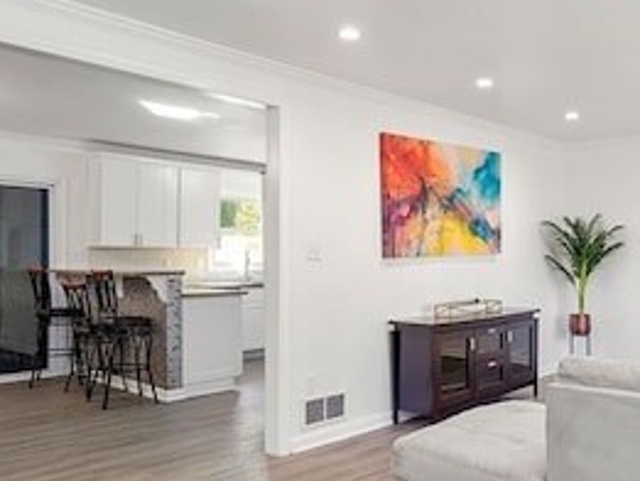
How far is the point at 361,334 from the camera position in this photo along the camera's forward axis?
4.83m

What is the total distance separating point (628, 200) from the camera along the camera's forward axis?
633cm

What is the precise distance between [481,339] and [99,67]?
3.28 meters

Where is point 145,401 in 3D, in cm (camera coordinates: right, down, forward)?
(-150, 147, 623)

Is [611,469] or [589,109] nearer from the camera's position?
[611,469]

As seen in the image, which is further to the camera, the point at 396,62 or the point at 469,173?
the point at 469,173

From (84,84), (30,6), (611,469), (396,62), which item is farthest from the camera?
(84,84)

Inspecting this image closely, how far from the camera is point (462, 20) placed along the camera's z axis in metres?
3.43

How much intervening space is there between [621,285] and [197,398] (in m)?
4.30

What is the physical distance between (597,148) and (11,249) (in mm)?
6146

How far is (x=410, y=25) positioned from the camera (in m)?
3.54

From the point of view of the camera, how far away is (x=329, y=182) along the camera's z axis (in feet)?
15.3

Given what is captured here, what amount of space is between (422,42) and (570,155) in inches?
146

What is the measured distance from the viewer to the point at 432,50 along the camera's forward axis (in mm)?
3932

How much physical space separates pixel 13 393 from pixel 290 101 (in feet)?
13.4

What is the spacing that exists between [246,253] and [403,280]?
14.7 ft

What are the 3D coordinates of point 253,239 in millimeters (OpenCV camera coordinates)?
(-820, 14, 9424)

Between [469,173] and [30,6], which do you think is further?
[469,173]

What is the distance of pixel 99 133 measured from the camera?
709 centimetres

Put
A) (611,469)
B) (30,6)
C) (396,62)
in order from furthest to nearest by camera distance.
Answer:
(396,62), (30,6), (611,469)

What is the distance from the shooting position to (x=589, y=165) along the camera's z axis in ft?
21.9

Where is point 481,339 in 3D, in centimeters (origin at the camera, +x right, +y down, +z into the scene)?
(133, 81, 515)

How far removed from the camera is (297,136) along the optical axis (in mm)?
4520
